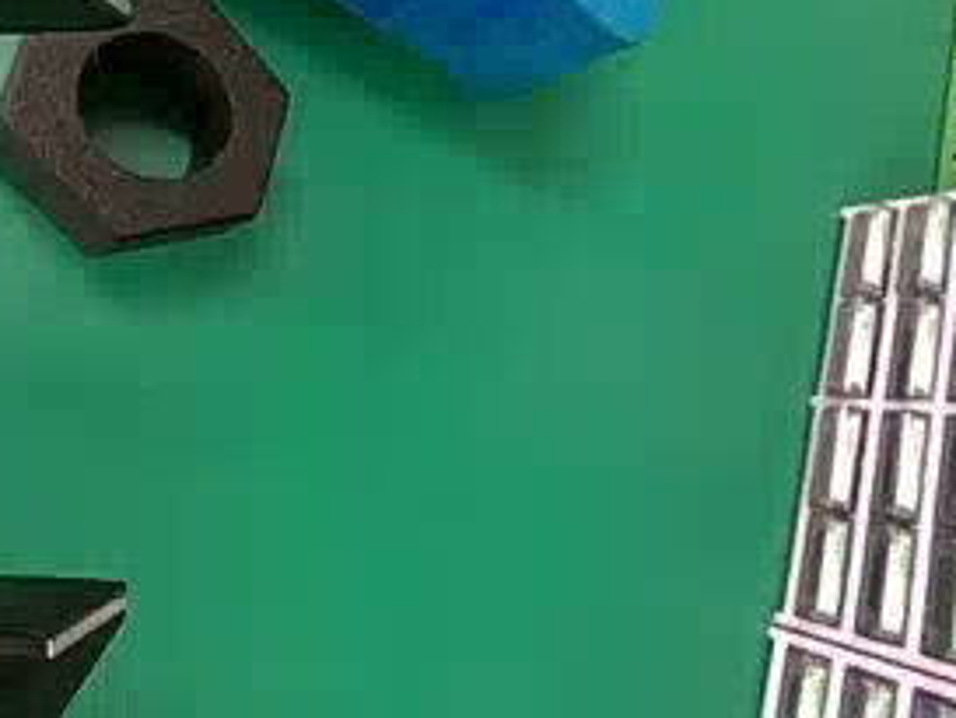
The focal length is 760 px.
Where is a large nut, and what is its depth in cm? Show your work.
Location: (120, 211)
Edges: (53, 215), (232, 37)
Span in the image = sqrt((232 - 53)^2 + (215 - 37)^2) = 252 px
Physical span: about 8.7 cm
Depth = focal length * physical span / span in the image = 760 * 8.7 / 252 = 26.2 cm
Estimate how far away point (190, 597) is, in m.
0.303
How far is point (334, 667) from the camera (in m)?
0.339
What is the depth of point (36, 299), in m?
0.276
